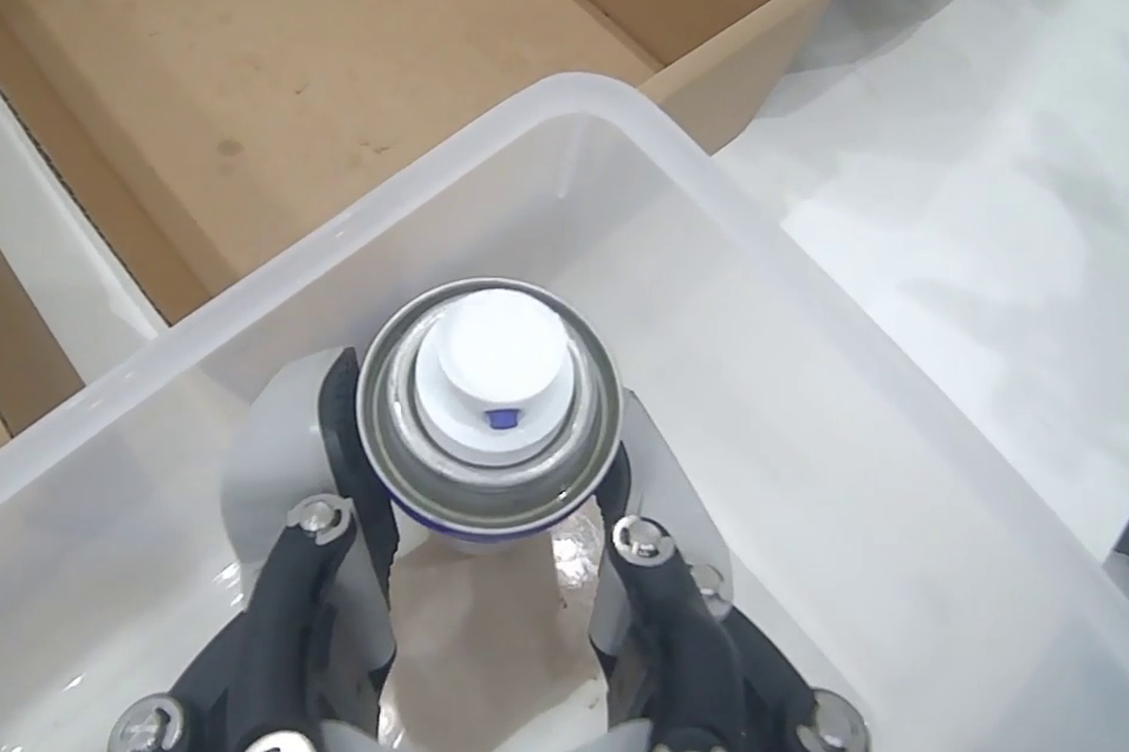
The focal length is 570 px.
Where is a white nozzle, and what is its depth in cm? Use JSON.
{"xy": [492, 380], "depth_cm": 8.5}
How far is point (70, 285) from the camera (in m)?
0.196
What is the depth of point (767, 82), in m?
0.194
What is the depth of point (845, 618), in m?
0.171
